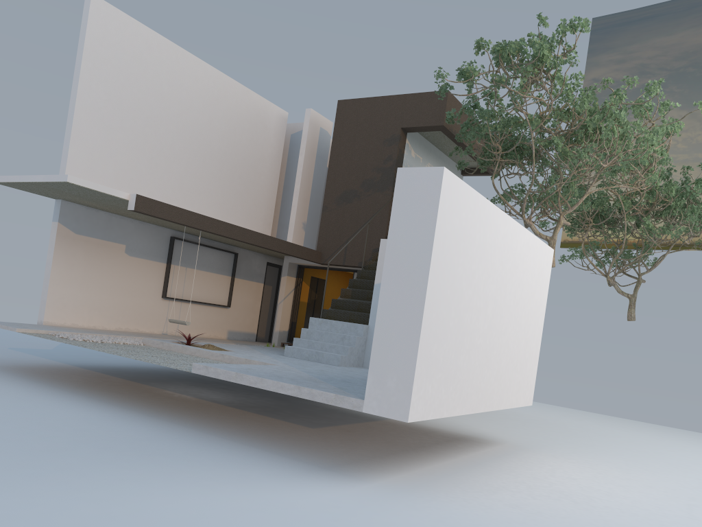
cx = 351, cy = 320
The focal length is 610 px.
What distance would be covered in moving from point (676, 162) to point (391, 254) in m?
18.9

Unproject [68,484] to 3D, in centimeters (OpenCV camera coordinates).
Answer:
(-207, 120, 444)

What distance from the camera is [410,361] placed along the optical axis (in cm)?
555

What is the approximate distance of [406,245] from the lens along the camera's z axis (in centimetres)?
567

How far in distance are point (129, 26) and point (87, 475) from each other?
373 inches

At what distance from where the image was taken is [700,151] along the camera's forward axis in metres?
20.1

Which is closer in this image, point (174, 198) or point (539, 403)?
point (174, 198)

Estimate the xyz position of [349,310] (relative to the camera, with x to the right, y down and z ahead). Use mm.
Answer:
(-32, -190, 11201)

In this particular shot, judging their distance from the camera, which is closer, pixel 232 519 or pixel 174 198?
pixel 232 519

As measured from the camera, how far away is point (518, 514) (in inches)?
210

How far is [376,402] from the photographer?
5.70 metres

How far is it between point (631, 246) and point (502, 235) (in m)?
16.6

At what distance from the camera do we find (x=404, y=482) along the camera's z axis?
233 inches

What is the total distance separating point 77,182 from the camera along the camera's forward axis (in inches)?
344

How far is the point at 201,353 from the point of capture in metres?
9.19

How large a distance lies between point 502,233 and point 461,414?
216cm

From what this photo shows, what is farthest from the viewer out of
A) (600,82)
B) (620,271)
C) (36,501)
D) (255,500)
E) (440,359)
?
(600,82)

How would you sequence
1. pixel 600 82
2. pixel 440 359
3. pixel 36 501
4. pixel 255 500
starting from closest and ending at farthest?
pixel 36 501 < pixel 255 500 < pixel 440 359 < pixel 600 82

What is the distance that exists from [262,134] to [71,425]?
391 inches

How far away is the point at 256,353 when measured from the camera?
10011 mm

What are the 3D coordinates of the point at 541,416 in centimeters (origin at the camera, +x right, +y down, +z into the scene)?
(439, 219, 1392)

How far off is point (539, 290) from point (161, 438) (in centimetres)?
549

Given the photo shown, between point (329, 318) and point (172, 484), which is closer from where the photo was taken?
point (172, 484)
